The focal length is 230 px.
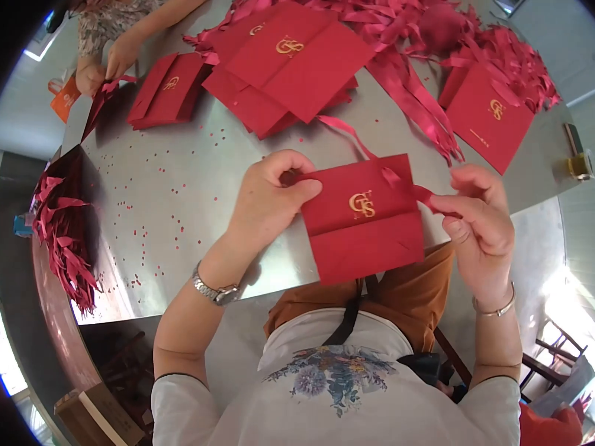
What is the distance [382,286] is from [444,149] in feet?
1.235

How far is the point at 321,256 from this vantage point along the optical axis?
0.271 m

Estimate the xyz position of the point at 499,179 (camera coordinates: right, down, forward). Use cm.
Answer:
(16.5, -3.9, 13.1)

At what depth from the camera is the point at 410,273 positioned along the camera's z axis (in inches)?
18.34

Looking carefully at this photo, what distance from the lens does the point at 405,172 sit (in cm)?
24.7

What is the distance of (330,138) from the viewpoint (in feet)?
1.001

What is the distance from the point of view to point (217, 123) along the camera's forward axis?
313 millimetres

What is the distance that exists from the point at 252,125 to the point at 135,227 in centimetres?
26.6

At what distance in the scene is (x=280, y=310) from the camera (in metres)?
0.438

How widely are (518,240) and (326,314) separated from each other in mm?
1397

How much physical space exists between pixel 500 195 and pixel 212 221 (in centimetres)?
33.5

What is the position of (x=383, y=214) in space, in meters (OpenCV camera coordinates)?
(0.102, -0.011, 0.260)

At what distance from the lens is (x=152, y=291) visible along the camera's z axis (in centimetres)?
31.6

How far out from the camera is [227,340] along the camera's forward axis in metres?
1.030

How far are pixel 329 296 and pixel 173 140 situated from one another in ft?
1.318

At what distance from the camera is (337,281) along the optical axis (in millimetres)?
277

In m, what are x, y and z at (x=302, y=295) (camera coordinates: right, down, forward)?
(0.009, 0.142, 0.433)

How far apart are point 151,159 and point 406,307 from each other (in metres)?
0.573
